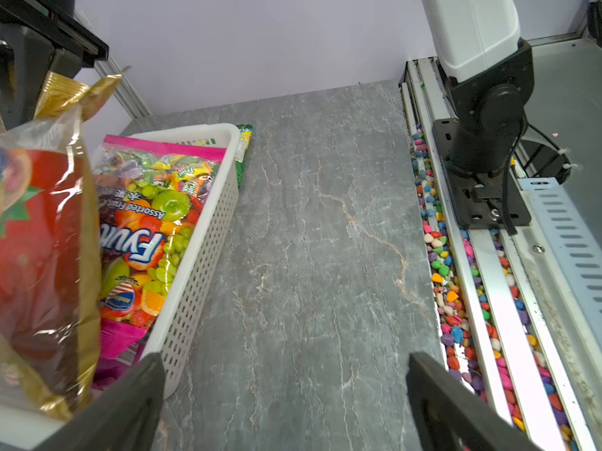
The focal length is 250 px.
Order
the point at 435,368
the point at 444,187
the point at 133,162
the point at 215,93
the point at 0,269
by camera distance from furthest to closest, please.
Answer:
the point at 215,93 > the point at 444,187 > the point at 133,162 > the point at 0,269 > the point at 435,368

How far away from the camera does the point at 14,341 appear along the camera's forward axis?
15.8 cm

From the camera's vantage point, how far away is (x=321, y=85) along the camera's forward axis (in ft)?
1.95

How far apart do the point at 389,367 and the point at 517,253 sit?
0.19 m

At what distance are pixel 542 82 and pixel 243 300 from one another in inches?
22.68

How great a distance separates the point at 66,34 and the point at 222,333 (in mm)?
311

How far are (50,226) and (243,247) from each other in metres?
0.22

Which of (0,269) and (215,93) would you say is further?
(215,93)

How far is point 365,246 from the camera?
0.33m

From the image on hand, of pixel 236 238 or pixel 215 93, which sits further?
pixel 215 93

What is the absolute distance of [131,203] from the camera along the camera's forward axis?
0.944 feet

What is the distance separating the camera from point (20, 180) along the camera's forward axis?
0.16 metres

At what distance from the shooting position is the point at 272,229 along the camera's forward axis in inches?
14.64

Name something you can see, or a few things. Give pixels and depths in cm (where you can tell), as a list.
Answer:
- white basket (198,274)
- gold bag (22,253): 15.7 cm
- magenta candy bag (152,219): 28.3 cm

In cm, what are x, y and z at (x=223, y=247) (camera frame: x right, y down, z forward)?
(-11.6, 3.0, 36.8)

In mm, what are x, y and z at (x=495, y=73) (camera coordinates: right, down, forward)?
(185, -137, 256)

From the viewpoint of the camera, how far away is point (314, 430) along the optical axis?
0.759 ft

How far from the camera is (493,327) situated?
0.26m
